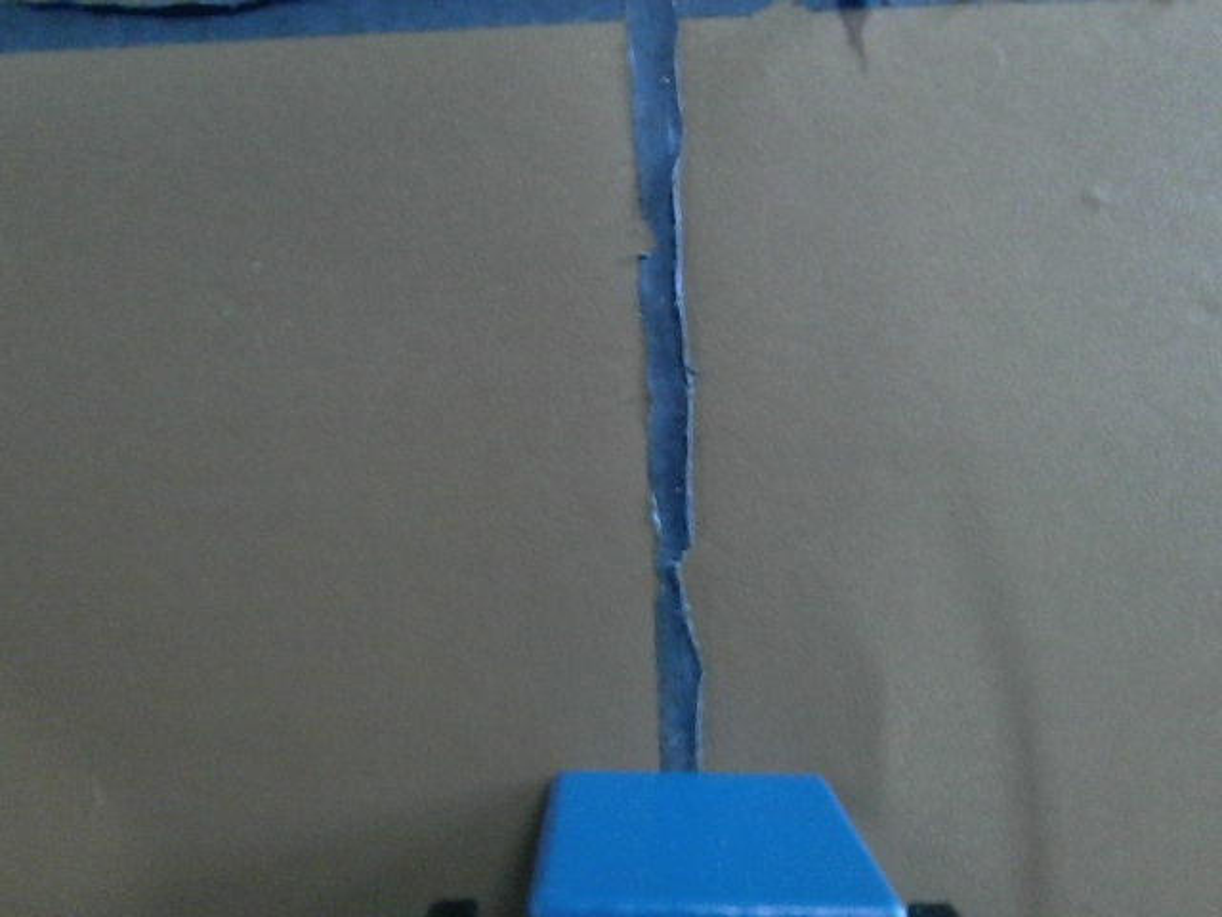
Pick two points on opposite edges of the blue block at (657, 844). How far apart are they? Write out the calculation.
True size ≈ 4.9 cm
Edges: (543, 844), (863, 844)
Size in pixels = 863 − 543 = 320 px
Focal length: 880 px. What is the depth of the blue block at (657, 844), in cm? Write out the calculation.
Distance from the camera = focal length × true size ÷ size in pixels = 880 × 4.9 ÷ 320 = 13.5 cm
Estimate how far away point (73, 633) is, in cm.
16.4
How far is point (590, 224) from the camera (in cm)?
16.3
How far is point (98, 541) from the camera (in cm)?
16.3
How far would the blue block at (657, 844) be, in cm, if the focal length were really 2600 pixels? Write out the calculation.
Distance from the camera = focal length × true size ÷ size in pixels = 2600 × 4.9 ÷ 320 = 39.8 cm
